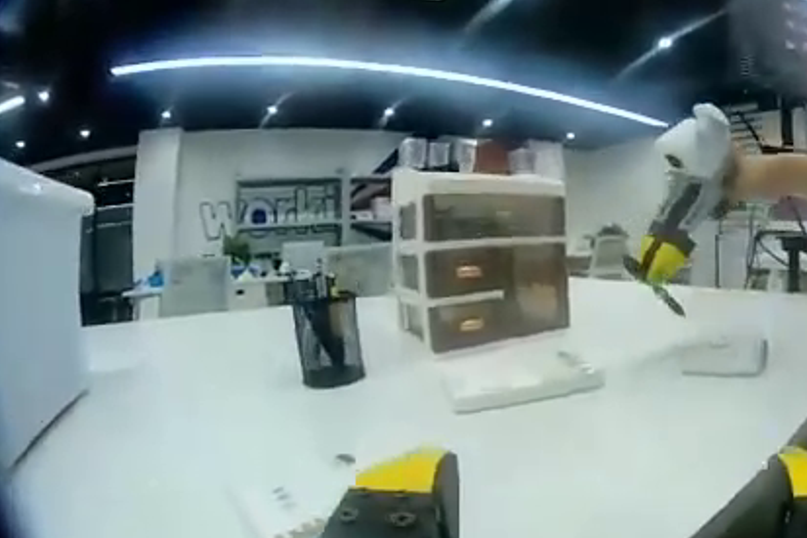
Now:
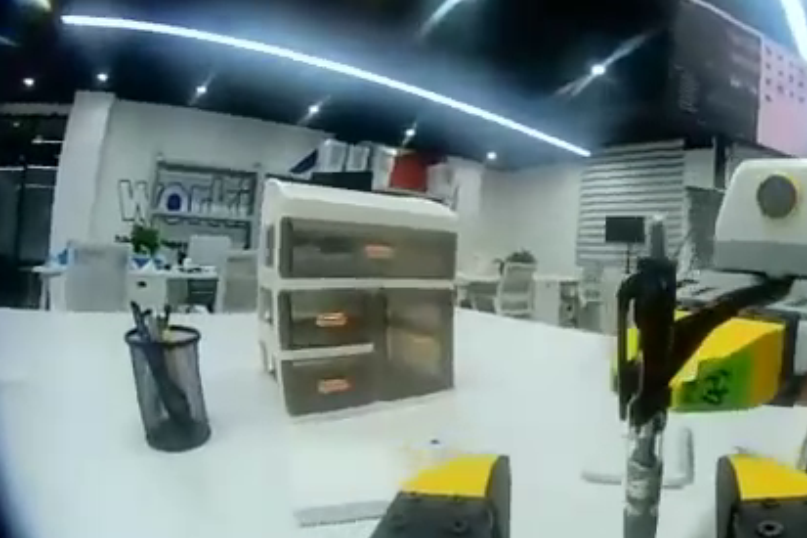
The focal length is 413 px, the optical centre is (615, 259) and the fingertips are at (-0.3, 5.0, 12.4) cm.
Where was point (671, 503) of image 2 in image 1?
[748, 385]
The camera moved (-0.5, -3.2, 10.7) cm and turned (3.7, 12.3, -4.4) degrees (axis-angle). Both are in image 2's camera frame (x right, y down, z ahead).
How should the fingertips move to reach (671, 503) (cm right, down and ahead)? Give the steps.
In image 1: (748, 385)
Lens distortion: too large to triangulate
Estimated depth ≈ 26.7 cm
Right of the camera ≈ 4.2 cm
Down from the camera ≈ 18.1 cm
From the fingertips = (right, down, depth) - fingertips = (4.2, 18.1, 26.7) - (-0.3, 5.0, 12.4) = (4.5, 13.1, 14.3) cm
Between the fingers? no
